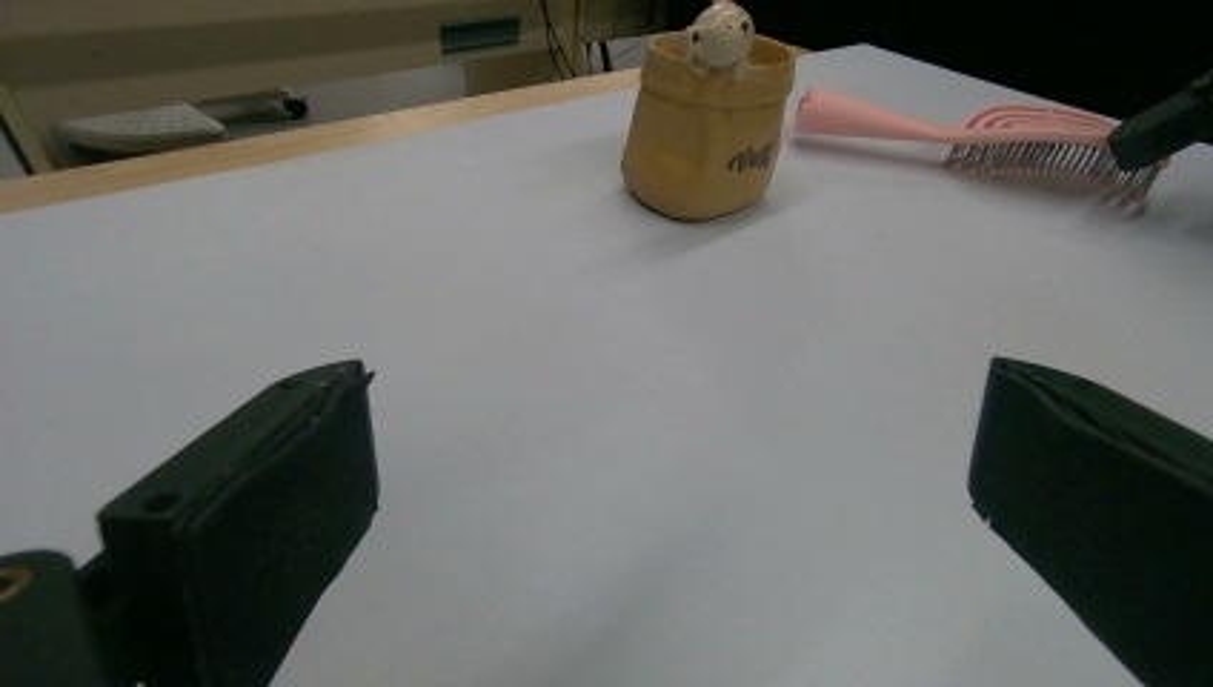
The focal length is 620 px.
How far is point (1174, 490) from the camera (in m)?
0.06
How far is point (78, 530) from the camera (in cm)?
16.8
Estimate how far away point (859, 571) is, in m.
0.18
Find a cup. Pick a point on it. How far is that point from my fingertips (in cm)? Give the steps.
Where the fingertips would meet: pixel (659, 385), depth: about 11.4 cm
Cup: pixel (708, 127), depth: about 29.5 cm
Ahead = object depth - fingertip depth = 29.5 - 11.4 = 18.1 cm
Right of the fingertips: about 3.8 cm
Down from the fingertips: about -11.1 cm
Straight-line distance = sqrt(ahead^2 + right^2 + down^2) = sqrt(18.1^2 + 3.8^2 + (-11.1)^2) = 21.6 cm
